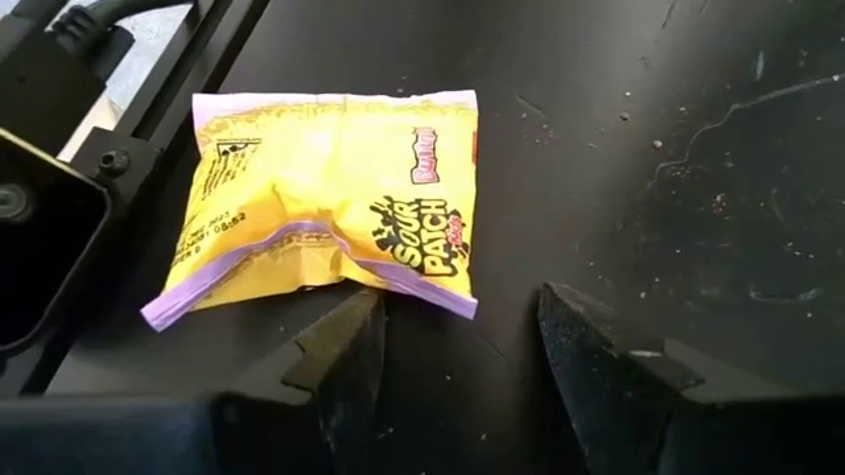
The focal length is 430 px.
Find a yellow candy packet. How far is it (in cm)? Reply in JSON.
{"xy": [333, 198], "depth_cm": 10.6}
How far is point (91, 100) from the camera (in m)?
0.113
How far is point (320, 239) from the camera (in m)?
0.112
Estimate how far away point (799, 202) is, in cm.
12.0
